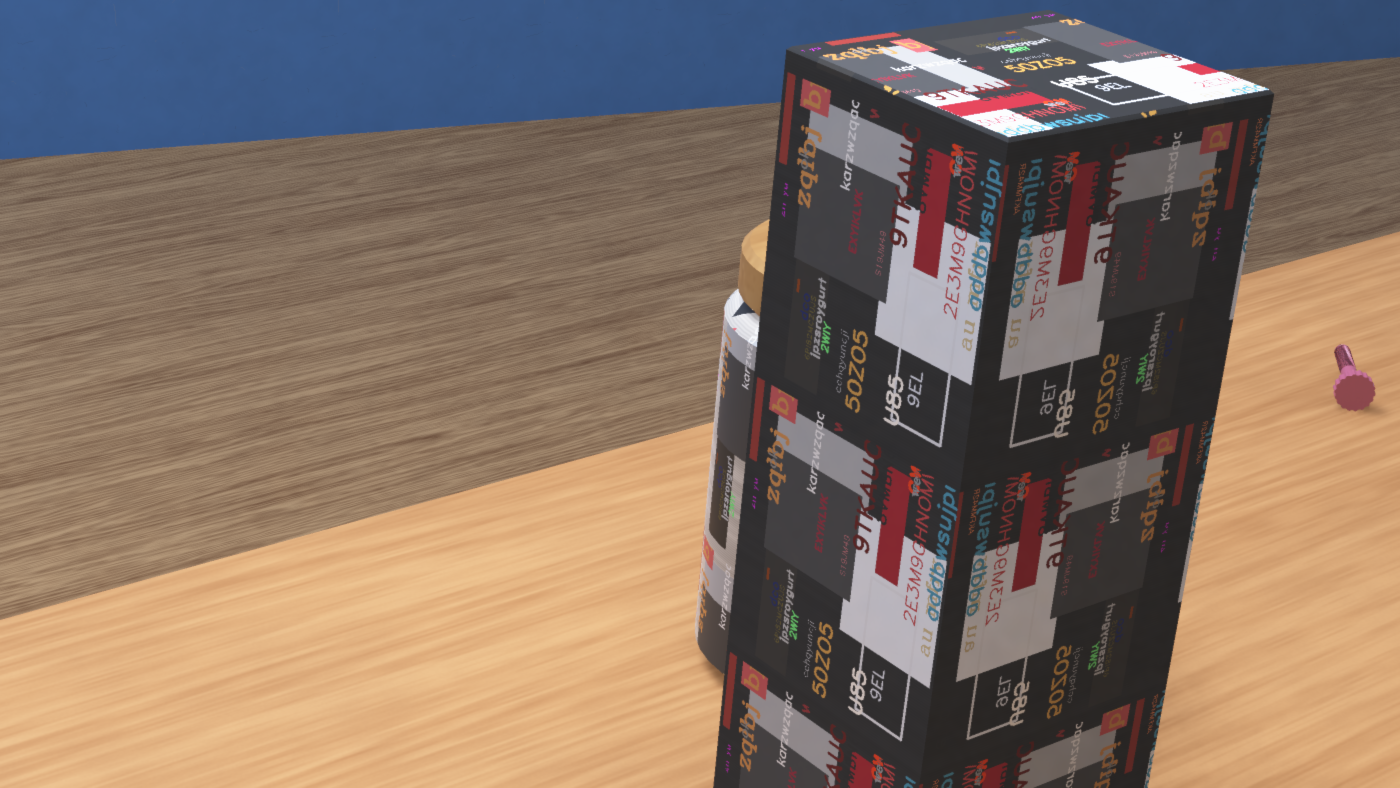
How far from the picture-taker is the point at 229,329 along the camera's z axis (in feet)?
8.261

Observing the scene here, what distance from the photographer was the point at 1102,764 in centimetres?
57.1

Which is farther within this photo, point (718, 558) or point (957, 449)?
point (718, 558)

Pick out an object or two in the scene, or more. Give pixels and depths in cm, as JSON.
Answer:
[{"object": "bolt", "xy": [1351, 382], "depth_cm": 88.7}]

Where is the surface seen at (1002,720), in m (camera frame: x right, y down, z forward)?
(0.066, 0.071, 0.541)

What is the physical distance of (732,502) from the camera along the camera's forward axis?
655mm

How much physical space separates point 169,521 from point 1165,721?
1560mm

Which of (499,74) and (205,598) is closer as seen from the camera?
(205,598)

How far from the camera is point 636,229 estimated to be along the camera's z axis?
9.457ft

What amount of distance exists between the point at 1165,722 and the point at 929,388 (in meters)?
0.215

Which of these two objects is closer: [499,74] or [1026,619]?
[1026,619]

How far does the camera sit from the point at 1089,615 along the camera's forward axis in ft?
1.792

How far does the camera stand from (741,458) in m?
0.648

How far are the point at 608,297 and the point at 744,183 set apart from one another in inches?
17.31

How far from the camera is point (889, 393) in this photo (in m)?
0.514

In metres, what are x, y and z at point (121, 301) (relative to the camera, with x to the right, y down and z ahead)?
(-0.596, -0.095, 2.561)

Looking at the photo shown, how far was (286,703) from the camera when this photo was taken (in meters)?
0.653

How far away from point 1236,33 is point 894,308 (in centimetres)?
332.5
